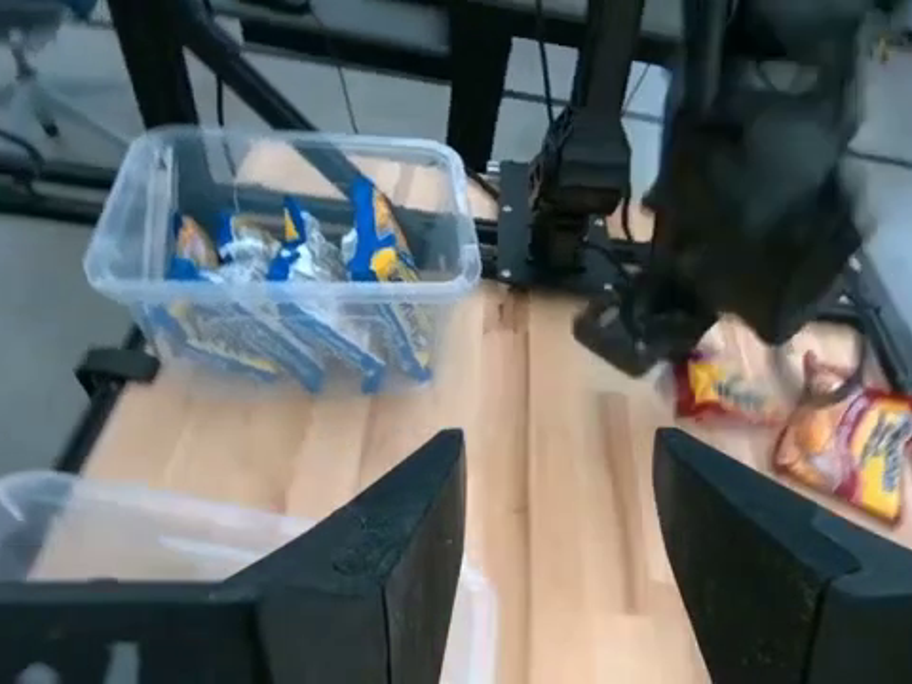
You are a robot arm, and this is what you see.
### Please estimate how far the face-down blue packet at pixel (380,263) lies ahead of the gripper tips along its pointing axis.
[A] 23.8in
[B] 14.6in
B

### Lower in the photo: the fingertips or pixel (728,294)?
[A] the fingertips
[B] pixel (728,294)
A

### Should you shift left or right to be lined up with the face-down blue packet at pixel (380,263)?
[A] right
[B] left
B

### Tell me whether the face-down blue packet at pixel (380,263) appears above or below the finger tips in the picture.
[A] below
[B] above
B

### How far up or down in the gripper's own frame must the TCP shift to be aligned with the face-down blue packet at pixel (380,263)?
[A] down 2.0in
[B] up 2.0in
A

